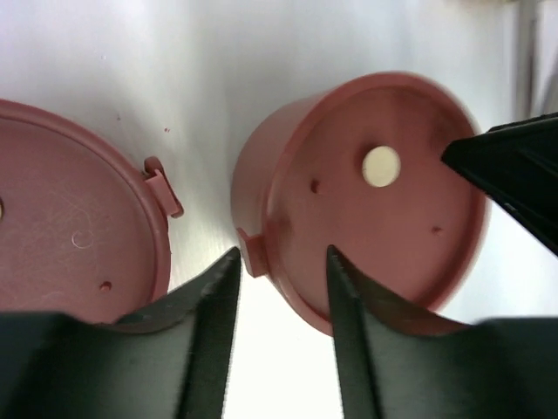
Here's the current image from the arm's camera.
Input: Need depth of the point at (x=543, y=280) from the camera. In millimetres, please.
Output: Around 408 millimetres.
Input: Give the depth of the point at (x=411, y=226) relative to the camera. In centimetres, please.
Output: 19.8 centimetres or so.
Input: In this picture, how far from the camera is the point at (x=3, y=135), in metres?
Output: The point at (x=3, y=135) sits about 0.141 metres away.
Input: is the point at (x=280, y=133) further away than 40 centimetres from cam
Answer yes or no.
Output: no
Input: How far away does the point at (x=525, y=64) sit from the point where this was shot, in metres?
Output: About 0.320 metres.
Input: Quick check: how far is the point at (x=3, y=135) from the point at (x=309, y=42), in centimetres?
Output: Just about 19.6 centimetres.
